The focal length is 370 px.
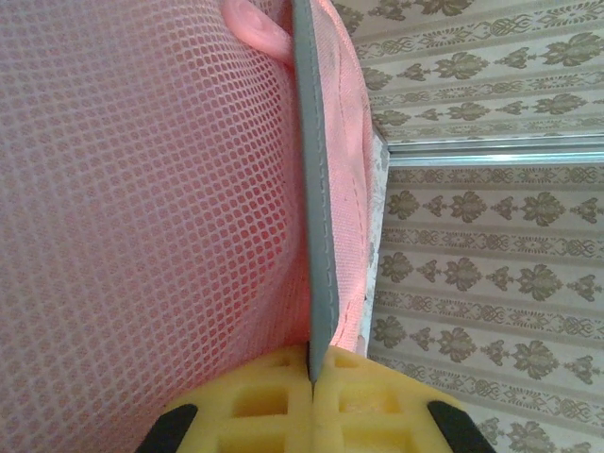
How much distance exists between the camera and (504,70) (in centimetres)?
51.8

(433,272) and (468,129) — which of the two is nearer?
(468,129)

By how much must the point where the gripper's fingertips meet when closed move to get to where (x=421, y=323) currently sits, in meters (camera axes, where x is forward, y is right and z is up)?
(0.672, 0.241, -0.167)

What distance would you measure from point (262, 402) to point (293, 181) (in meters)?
0.050

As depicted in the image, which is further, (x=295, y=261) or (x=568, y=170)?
(x=568, y=170)

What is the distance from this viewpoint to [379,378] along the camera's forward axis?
0.072m

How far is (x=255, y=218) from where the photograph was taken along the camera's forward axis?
8.7 cm

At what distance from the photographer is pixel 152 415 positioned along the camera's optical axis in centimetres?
7.3

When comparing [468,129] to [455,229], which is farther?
[455,229]

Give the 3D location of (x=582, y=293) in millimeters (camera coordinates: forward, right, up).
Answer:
(652, 498, -118)

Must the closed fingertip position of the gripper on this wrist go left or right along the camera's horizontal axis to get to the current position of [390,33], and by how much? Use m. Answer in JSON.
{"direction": "right", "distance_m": 0.109}

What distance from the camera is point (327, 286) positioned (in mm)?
80

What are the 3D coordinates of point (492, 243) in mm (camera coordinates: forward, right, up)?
(734, 375, -32)

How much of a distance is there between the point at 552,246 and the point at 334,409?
775 mm

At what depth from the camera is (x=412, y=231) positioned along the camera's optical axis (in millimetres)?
812

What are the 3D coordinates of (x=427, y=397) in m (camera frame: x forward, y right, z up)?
(0.065, 0.022, -0.030)

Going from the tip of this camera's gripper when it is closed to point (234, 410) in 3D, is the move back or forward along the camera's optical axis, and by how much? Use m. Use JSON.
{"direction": "back", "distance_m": 0.025}

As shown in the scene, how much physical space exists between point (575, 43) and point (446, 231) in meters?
0.407

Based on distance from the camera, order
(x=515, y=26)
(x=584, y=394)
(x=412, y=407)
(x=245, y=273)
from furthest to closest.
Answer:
(x=584, y=394) → (x=515, y=26) → (x=245, y=273) → (x=412, y=407)

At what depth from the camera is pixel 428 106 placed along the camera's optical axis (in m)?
0.645

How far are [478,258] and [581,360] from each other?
23.9 cm

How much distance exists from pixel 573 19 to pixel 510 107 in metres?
0.203

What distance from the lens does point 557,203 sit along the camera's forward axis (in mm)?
695

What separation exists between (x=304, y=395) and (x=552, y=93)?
2.167 ft

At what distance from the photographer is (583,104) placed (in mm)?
572

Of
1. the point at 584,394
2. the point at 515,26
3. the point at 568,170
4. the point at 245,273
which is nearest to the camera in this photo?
the point at 245,273

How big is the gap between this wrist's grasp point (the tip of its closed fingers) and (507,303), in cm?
73.0
